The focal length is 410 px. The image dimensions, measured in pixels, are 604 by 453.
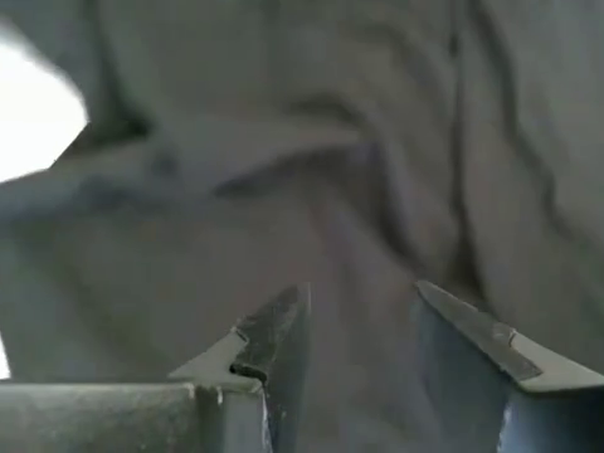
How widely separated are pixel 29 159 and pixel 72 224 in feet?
0.14

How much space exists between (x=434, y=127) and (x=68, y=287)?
0.20 metres

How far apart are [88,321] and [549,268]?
0.804 feet

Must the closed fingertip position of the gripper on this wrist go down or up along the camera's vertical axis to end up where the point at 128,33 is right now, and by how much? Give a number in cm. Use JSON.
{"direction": "up", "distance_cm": 11.3}

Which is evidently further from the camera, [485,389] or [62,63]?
[62,63]

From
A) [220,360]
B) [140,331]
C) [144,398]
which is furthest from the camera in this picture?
[140,331]

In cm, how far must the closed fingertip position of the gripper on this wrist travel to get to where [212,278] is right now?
11.3

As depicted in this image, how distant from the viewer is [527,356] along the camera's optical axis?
2.50 inches

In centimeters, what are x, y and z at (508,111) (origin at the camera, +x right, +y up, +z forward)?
(11.8, 6.6, 22.7)

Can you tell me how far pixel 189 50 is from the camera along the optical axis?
206 mm

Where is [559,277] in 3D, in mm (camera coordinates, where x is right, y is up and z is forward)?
(149, -29, 228)

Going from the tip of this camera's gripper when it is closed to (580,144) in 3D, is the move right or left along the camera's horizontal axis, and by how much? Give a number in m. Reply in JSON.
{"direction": "right", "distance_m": 0.153}

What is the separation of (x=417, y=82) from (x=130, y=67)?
146 mm

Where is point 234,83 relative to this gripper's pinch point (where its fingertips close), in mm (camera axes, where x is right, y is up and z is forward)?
(-49, 91, 98)

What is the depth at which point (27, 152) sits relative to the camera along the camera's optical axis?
0.676 ft

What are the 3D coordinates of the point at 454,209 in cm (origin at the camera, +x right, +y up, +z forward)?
(8.5, 0.9, 22.3)

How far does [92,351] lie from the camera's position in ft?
0.62

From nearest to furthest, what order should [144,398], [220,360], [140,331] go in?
[144,398] → [220,360] → [140,331]

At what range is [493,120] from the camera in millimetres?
227

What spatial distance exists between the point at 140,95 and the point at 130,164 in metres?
0.04

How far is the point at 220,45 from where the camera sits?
0.21 meters

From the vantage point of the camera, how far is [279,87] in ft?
0.68

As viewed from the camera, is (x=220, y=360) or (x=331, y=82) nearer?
(x=220, y=360)

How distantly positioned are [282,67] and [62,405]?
7.73 inches

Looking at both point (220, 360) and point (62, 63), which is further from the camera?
point (62, 63)

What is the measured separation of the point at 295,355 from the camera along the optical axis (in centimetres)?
8.2

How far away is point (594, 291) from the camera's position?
227 mm
